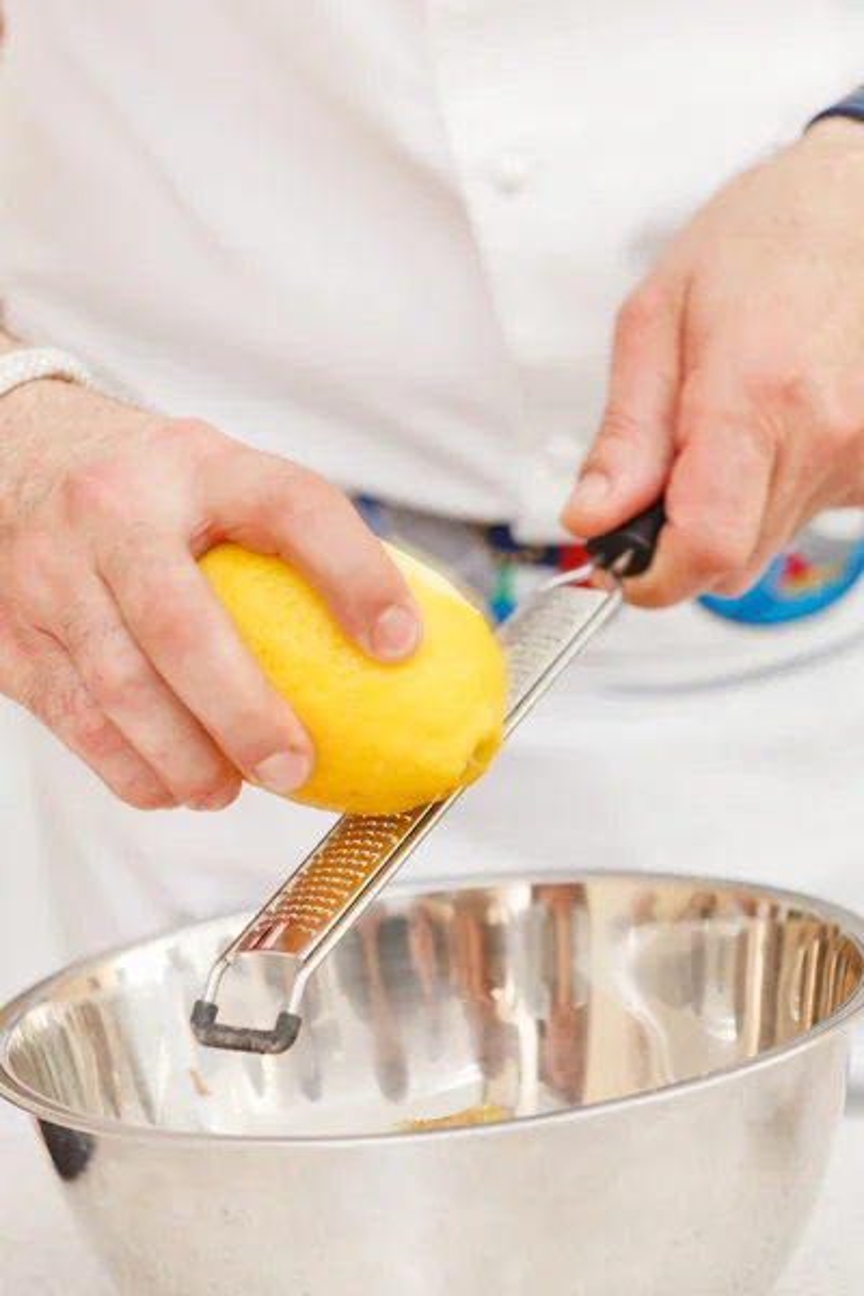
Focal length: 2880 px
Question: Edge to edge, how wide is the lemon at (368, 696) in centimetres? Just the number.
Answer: 6.8

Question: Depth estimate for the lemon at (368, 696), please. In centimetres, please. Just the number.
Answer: 72.9

